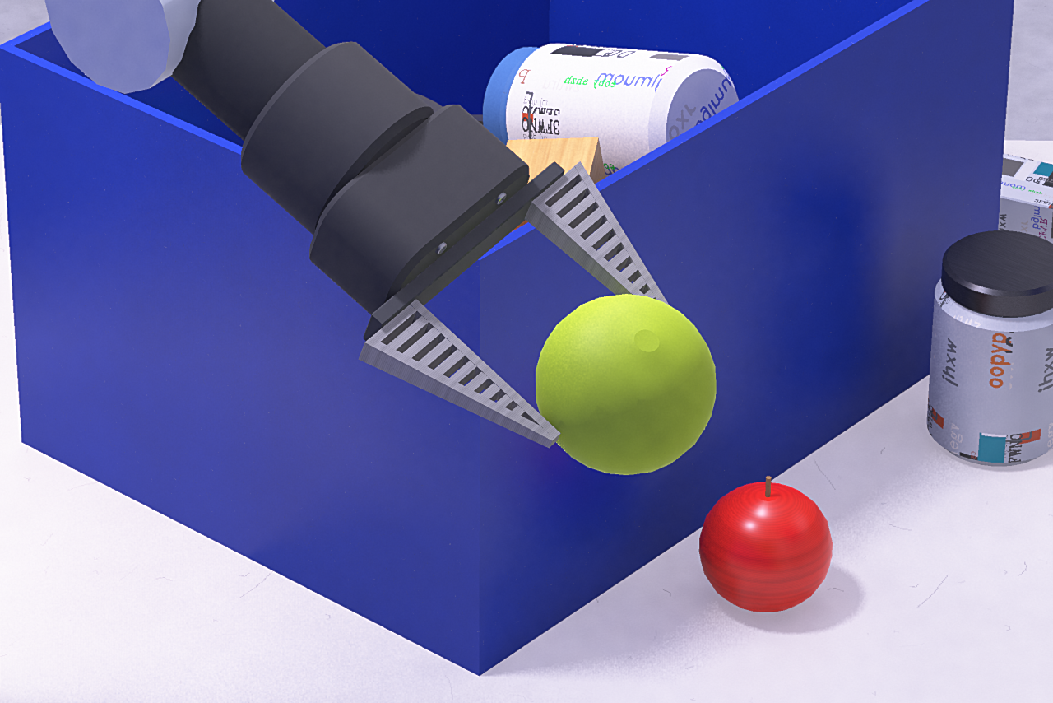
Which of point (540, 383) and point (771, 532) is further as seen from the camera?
point (771, 532)

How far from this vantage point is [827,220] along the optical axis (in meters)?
2.144

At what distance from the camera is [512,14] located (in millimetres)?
2396

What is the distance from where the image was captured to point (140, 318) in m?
2.110

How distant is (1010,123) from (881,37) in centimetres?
189.8

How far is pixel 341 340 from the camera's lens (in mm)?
2018

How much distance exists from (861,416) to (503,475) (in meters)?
0.290

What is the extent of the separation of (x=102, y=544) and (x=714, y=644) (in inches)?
11.80

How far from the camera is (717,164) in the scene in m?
2.053

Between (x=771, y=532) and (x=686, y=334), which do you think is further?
(x=771, y=532)

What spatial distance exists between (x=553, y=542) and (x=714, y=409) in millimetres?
119

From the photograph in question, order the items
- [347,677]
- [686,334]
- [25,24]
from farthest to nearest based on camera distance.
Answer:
1. [25,24]
2. [347,677]
3. [686,334]

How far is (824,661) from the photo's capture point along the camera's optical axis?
81.12 inches

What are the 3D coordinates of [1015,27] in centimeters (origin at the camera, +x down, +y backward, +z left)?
(-30.0, -416.2, -45.4)

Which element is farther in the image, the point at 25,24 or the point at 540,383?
the point at 25,24

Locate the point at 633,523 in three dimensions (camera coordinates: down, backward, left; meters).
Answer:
(0.081, -2.105, -0.050)

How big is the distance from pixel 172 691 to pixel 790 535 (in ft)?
0.957

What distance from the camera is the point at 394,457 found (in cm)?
202.6

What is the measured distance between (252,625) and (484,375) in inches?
18.68

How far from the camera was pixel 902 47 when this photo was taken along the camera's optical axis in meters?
2.142

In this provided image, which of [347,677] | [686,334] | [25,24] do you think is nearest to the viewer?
[686,334]

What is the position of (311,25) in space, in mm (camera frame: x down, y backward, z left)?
(-165, -2267, 109)

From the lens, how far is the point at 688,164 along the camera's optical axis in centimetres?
203.4
